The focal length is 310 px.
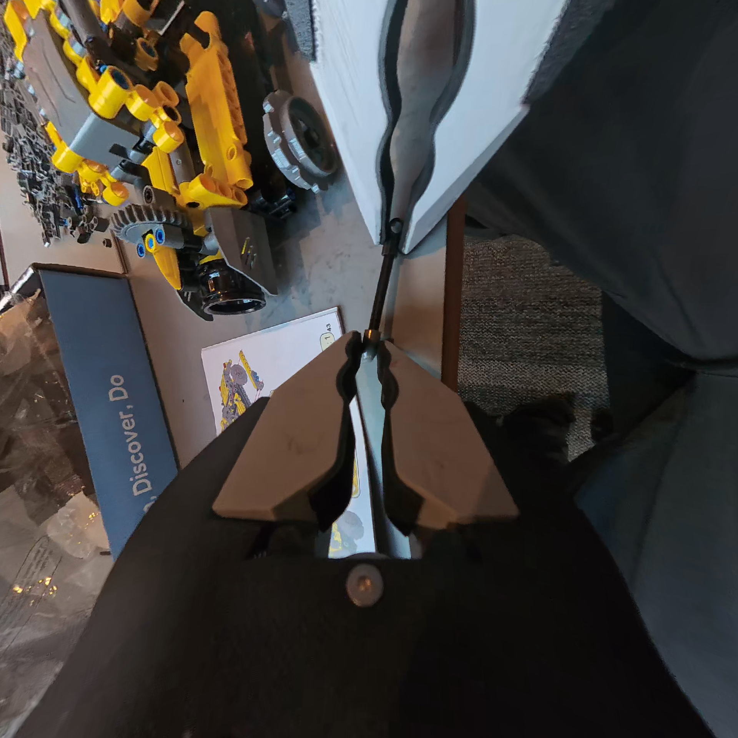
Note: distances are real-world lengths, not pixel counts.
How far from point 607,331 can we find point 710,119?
0.205 metres

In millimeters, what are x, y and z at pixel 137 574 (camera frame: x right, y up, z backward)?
(-41, -36, -54)

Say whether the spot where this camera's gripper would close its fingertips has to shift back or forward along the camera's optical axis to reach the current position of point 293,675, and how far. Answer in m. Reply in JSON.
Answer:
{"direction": "back", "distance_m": 0.111}

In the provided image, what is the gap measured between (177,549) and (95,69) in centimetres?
15.5

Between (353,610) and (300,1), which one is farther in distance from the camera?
(300,1)

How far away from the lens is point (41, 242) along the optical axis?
13.38 inches

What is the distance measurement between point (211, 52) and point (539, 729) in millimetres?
221

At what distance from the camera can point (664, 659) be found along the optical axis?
7.77 inches

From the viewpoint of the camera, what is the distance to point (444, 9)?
4.82 inches

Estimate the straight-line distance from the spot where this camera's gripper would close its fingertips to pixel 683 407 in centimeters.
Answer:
23.3

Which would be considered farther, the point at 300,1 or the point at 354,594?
the point at 300,1

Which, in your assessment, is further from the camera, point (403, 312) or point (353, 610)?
point (403, 312)

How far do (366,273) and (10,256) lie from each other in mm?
517

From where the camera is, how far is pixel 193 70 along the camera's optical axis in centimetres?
13.9

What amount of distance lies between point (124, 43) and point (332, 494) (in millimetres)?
193

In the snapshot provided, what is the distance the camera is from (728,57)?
0.500 feet

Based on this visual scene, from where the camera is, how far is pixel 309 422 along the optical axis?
0.284 feet

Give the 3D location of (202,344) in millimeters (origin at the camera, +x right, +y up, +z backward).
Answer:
(-122, 18, -227)

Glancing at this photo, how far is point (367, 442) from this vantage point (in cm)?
16.8

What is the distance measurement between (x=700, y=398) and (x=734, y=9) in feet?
0.668

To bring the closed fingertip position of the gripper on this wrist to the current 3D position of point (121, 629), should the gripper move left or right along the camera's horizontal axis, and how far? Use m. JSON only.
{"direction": "left", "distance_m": 0.038}

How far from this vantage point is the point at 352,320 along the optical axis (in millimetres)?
162

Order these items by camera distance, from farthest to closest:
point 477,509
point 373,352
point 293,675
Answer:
point 373,352
point 477,509
point 293,675

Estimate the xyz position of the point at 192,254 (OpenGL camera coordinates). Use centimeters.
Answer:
(-8.1, 5.3, -14.3)

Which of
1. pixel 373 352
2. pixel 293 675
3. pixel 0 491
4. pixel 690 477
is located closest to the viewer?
pixel 293 675

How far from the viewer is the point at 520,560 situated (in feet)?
0.185

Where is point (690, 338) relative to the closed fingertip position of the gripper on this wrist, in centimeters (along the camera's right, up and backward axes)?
(21.3, 0.5, -5.2)
